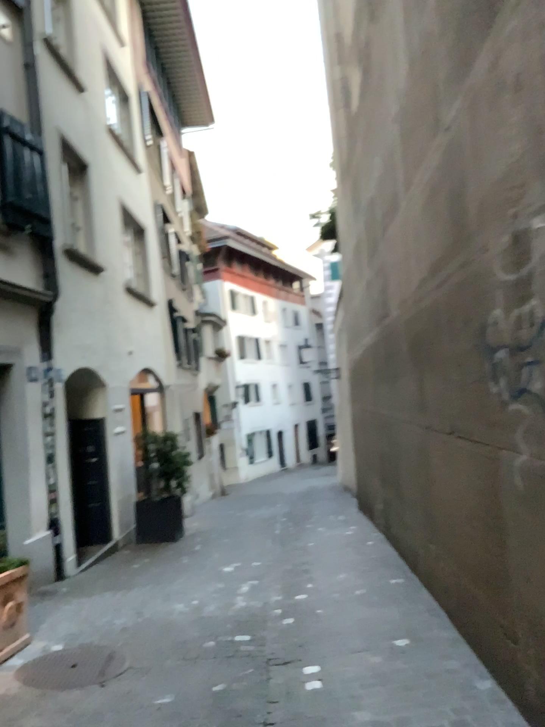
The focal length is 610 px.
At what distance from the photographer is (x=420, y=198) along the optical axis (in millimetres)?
4062

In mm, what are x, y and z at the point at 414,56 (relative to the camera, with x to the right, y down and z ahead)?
(927, -1934, 3947)

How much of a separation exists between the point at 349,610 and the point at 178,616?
132 centimetres

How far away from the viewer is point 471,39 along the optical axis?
2729 mm

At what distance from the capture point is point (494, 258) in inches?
102

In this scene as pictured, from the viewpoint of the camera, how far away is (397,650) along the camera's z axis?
11.9 feet

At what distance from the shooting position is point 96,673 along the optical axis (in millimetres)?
3688

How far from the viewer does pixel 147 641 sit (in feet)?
13.7

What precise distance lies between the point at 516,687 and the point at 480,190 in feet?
7.30

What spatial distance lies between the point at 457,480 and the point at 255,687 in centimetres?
161

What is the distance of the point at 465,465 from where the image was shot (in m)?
3.34

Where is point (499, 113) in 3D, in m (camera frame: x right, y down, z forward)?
(0.91, -0.96, 2.42)

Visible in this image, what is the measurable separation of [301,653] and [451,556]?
1105 mm

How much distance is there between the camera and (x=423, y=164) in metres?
3.92

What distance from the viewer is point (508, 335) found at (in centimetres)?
248

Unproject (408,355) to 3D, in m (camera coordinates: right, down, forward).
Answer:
(1.08, 0.00, 4.80)
